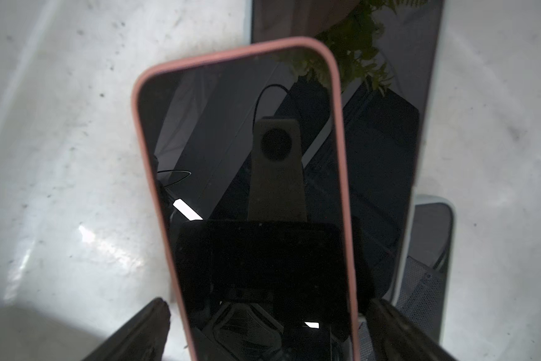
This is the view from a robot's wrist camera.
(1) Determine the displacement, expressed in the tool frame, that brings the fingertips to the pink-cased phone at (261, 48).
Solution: 0.4 centimeters left, 9.7 centimeters up and 3.4 centimeters forward.
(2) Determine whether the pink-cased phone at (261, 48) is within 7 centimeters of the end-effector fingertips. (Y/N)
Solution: N.
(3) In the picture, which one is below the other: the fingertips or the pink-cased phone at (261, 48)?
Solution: The fingertips.
